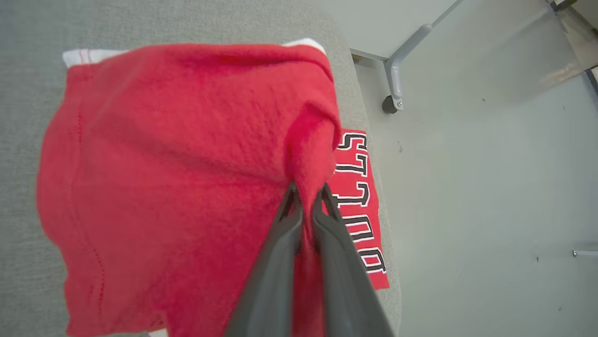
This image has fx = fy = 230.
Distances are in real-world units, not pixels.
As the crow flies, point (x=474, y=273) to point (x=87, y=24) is 1109 mm.
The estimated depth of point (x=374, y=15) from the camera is 594 mm.
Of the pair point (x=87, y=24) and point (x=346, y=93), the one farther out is point (x=346, y=93).
